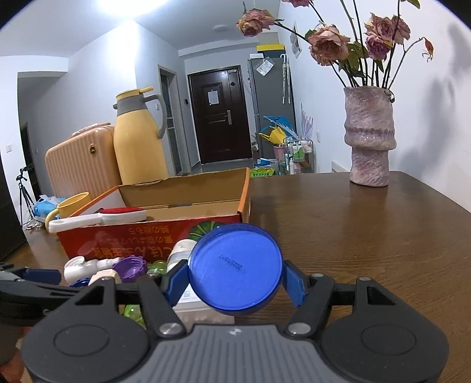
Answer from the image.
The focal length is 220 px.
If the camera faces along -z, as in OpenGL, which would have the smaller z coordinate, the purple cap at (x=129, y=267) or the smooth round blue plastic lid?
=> The purple cap.
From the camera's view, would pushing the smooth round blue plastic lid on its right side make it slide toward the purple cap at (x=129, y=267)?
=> Yes.
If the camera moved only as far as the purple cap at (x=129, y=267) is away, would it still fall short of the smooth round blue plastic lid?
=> No.
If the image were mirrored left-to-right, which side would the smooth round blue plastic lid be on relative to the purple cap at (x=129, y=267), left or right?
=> Left.
